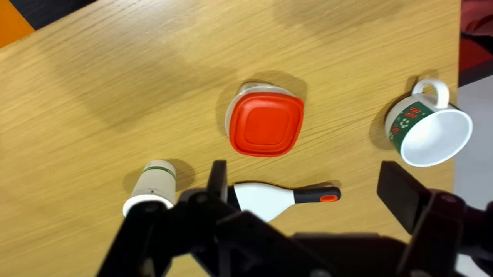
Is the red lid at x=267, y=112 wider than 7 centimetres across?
Yep
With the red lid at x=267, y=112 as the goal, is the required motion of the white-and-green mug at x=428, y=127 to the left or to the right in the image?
Left
